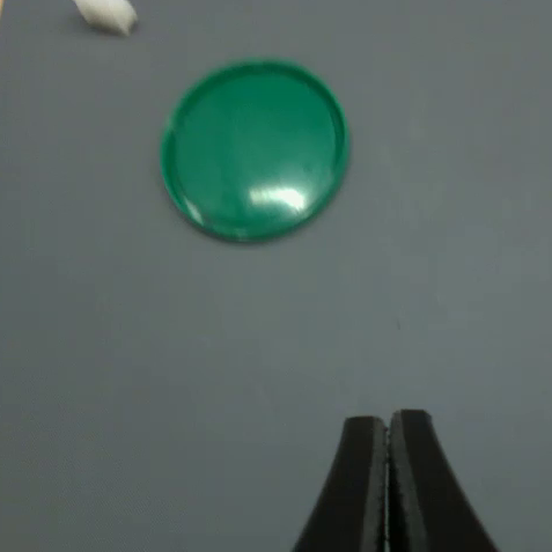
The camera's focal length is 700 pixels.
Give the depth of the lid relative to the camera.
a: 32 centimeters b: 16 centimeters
a: 32 centimeters
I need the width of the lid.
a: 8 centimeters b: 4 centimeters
a: 8 centimeters
